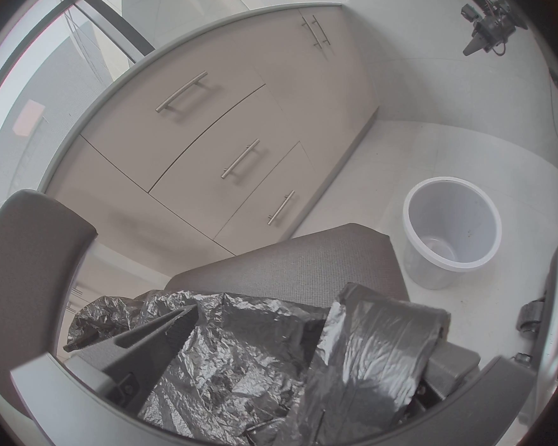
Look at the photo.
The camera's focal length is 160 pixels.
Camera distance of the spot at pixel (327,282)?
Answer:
It's 0.121 m away.
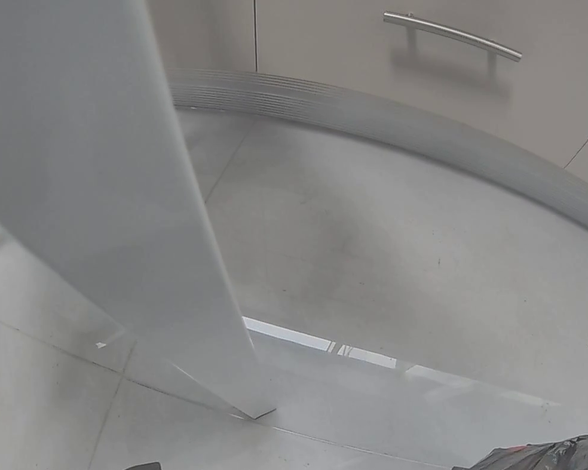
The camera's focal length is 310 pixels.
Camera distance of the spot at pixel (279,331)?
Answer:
It's 0.318 m away.
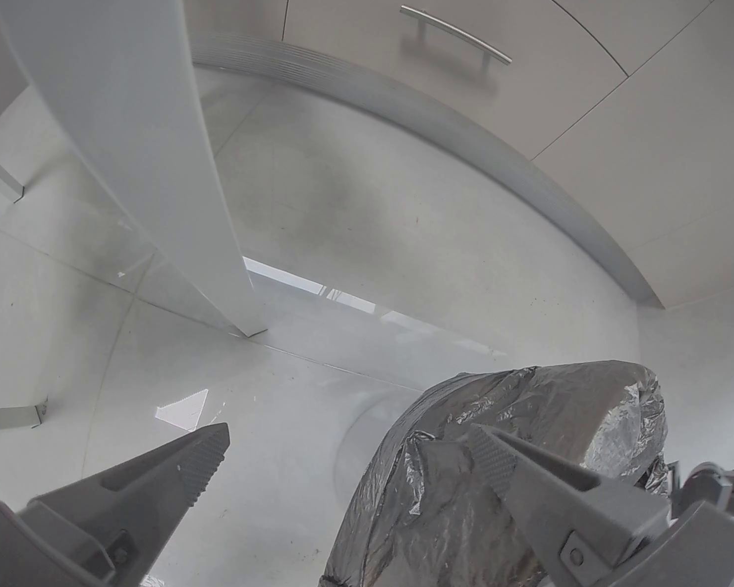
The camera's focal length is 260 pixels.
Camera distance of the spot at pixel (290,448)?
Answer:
It's 0.247 m away.
